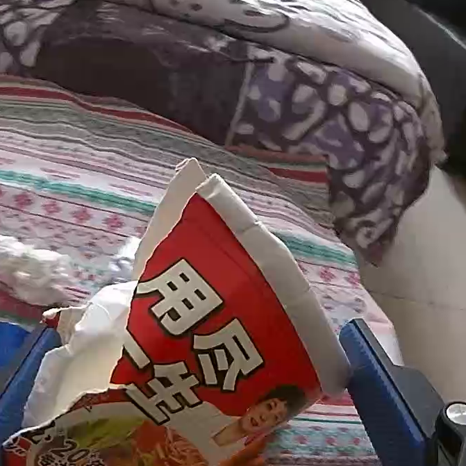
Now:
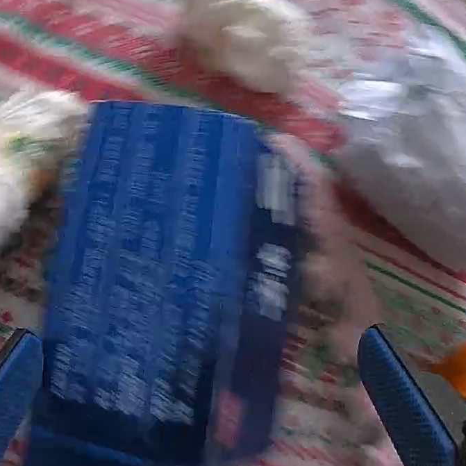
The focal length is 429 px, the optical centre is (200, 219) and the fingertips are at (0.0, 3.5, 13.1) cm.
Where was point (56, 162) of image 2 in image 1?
out of view
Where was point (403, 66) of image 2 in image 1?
[112, 272]
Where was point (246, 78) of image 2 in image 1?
[29, 300]
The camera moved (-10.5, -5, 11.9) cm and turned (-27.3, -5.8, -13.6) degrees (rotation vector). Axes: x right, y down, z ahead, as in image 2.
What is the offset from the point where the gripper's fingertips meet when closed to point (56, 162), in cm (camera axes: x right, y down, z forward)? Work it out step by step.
Match in image 1: out of view, so can't triangulate
Estimated depth ≈ 13.6 cm
Right of the camera ≈ -4.8 cm
Down from the camera ≈ -1.9 cm
Offset = (right, down, depth) - fingertips = (-4.8, -1.9, 13.6) - (0.0, 3.5, 13.1) = (-4.8, -5.4, 0.5) cm
Between the fingers? no
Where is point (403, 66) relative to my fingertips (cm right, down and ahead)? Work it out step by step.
Match in image 1: (112, 272)
Lens distortion: too large to triangulate
Estimated depth ≈ 15.1 cm
Right of the camera ≈ 8.2 cm
Down from the camera ≈ -6.2 cm
Offset = (right, down, depth) - fingertips = (8.2, -6.2, 15.1) - (0.0, 3.5, 13.1) = (8.2, -9.7, 2.0) cm
Between the fingers? no
